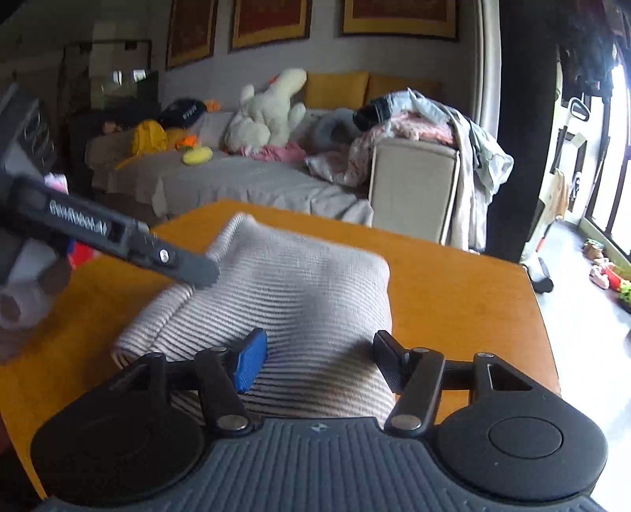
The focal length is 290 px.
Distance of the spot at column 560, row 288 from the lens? 138 cm.
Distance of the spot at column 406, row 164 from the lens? 74 cm.
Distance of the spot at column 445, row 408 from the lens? 18 cm.
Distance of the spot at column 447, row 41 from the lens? 109 cm.
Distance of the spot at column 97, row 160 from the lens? 170 cm.
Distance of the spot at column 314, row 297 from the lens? 16 cm.
